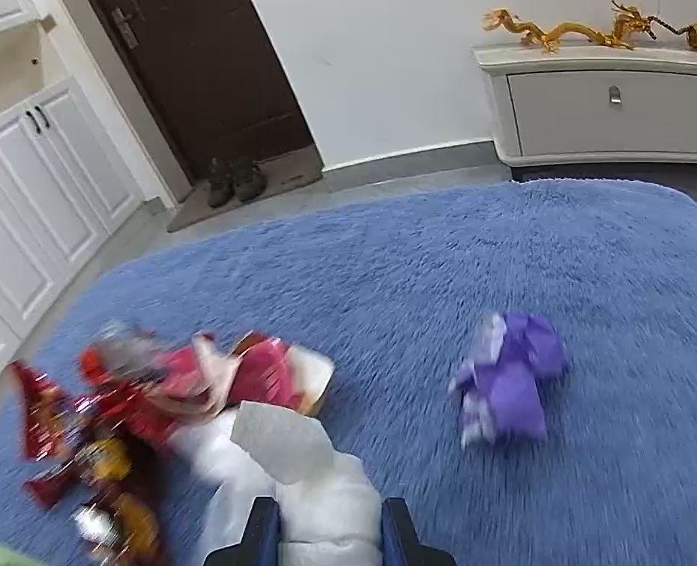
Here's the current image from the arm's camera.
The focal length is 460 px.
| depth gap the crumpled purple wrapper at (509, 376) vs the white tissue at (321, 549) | 55 mm |
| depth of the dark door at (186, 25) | 1908 mm |
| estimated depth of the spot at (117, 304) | 401 mm |
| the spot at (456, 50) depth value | 1275 mm |
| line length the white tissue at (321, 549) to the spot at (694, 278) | 230 mm |
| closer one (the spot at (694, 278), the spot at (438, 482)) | the spot at (438, 482) |
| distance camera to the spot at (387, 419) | 194 mm |
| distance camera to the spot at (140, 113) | 2122 mm |
